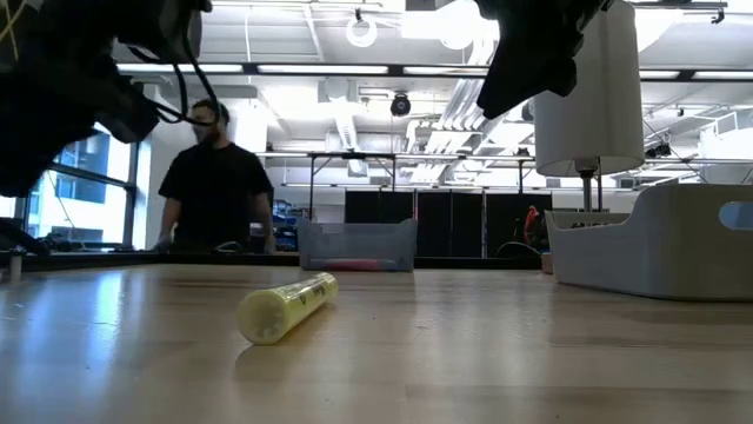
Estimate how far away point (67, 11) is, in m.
0.33
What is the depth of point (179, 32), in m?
0.35
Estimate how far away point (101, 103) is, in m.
0.30
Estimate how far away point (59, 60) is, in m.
0.27
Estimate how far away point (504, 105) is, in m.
0.37
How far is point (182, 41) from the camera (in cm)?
35.3
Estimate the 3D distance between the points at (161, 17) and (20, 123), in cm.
13.8
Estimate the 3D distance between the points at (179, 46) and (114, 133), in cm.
13.0
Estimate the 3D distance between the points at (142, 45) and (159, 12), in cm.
4.7
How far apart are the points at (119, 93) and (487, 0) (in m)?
0.34
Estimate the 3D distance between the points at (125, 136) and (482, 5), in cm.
39.1
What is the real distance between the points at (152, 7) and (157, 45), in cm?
3.4
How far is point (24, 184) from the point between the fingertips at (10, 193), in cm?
2.4
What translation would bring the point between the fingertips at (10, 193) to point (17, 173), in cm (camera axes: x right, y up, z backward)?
2.0, 1.5, 1.5
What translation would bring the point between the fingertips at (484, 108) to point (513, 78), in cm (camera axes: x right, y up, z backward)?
1.7, 1.8, 3.2
